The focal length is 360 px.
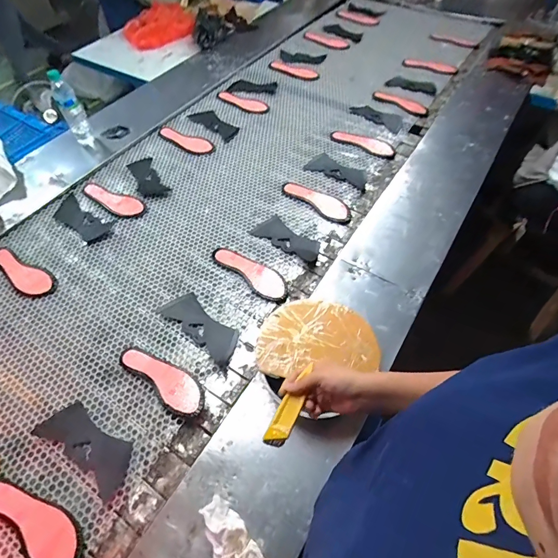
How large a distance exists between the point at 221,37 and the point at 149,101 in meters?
0.59

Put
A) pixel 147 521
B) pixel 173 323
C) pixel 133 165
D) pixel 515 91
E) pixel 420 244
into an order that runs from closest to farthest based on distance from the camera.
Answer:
pixel 147 521 → pixel 173 323 → pixel 420 244 → pixel 133 165 → pixel 515 91

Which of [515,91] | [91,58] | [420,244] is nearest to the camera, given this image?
[420,244]

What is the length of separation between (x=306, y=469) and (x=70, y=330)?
0.63 meters

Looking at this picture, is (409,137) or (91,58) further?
(91,58)

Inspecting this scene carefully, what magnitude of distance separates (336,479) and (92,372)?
0.60 metres

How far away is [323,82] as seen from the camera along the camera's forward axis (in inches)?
58.37

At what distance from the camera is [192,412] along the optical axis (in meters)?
0.72

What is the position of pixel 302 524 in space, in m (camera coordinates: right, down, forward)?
(0.039, 0.417, 0.606)

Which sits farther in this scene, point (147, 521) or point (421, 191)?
point (421, 191)

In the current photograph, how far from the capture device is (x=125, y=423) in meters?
0.73

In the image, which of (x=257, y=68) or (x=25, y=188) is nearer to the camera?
(x=25, y=188)

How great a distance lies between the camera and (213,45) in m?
1.61

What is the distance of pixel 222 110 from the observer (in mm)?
1387

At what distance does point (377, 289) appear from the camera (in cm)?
86.9

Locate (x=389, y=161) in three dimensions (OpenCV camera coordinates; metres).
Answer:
(0.360, -0.382, 1.164)

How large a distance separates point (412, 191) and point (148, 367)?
85.9 cm

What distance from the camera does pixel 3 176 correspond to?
1079 millimetres

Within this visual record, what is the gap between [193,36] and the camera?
5.194ft

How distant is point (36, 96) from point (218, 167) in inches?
70.43

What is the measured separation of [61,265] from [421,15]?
198.9 centimetres

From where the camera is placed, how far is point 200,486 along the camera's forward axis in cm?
64.7

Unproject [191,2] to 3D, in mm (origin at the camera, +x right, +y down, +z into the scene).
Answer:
(-445, -1405, 1813)
